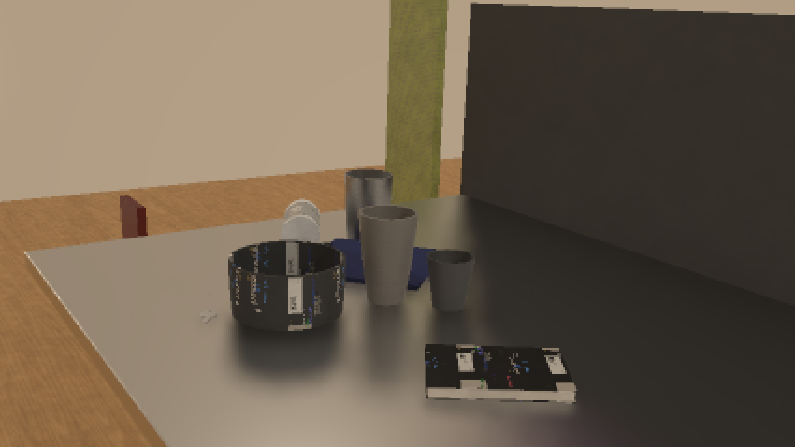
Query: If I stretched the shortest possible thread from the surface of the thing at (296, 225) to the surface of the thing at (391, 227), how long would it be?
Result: 0.218 meters
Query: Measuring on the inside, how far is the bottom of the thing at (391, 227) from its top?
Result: 0.133 meters
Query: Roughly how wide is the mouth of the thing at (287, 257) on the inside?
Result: 0.160 meters
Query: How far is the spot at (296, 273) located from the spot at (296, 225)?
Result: 0.197 meters
